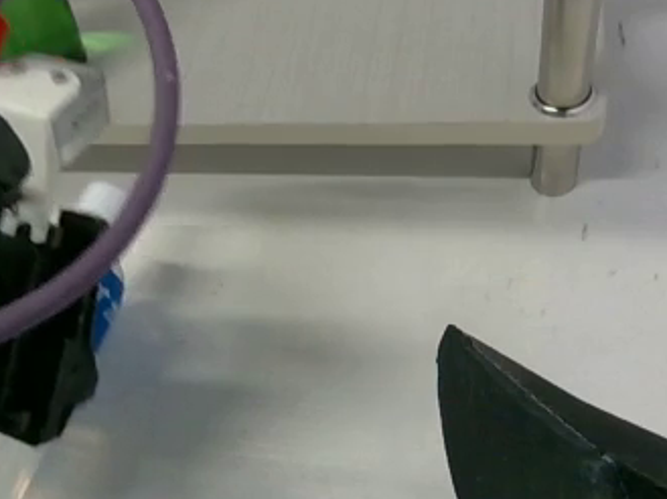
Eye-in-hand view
From this vantage point, how far off is the point at (x=615, y=116), in metres? -> 0.491 meters
If you stretched a string from the point at (x=378, y=392) straight to the point at (x=144, y=388), how long would it be, in metres? -> 0.126 meters
camera to the point at (x=276, y=491) distance pls
Give it in metres. -> 0.382 meters
